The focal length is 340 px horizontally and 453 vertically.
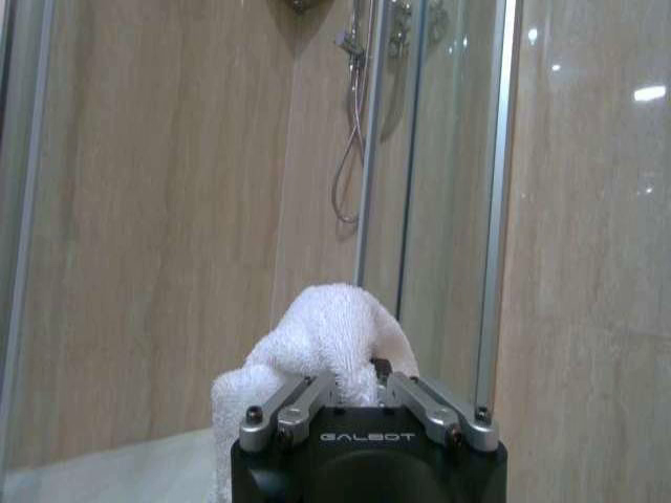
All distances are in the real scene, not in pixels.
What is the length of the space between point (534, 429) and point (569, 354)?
0.145 m

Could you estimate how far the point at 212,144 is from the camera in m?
1.175

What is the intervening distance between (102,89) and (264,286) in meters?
0.693

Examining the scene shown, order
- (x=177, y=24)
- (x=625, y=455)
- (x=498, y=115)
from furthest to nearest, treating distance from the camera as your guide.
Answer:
(x=177, y=24) → (x=498, y=115) → (x=625, y=455)

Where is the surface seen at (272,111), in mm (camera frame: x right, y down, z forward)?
(-263, -432, 1336)

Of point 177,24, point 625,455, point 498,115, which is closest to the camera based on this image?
point 625,455

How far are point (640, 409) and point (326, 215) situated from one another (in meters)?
0.900

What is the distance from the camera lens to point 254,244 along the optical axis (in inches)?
51.05

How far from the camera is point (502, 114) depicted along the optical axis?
2.686 ft

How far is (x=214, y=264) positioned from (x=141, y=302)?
245 millimetres

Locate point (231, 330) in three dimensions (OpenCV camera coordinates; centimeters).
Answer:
(-39.2, 19.8, 123.4)

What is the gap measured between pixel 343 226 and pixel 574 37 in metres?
0.712

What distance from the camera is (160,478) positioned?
0.984 meters

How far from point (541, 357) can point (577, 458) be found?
15.8 centimetres

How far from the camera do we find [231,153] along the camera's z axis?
4.007 ft

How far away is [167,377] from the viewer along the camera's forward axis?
1.086 m

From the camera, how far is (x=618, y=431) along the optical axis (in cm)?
65.0

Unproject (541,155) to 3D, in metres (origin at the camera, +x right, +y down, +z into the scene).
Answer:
(0.465, -0.176, 0.775)

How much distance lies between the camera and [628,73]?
0.680 meters

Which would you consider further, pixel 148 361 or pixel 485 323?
pixel 148 361

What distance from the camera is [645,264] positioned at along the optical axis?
64.1 centimetres

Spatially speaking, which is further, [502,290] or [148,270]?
[148,270]
